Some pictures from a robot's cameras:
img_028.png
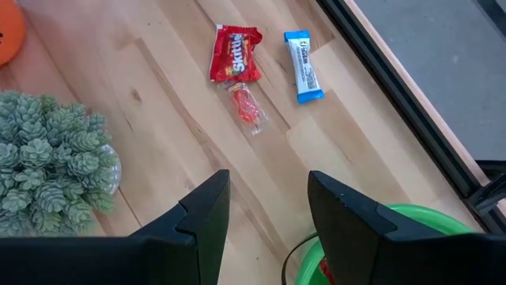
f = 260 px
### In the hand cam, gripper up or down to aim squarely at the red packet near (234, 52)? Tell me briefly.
Up, in the camera frame.

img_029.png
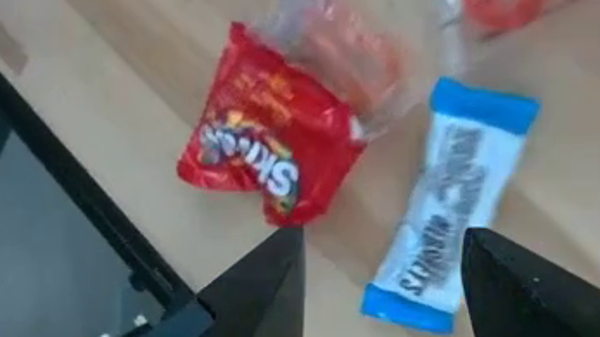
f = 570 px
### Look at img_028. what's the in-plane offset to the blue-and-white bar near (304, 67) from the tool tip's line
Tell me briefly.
Shift it 5.6 cm right and 2.8 cm up.

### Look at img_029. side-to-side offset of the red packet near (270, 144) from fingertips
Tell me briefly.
Just about 3.9 cm left.

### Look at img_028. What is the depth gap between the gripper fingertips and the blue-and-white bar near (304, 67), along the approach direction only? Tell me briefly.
Something like 24.0 cm.

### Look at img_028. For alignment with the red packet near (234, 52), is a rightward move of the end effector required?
Nope

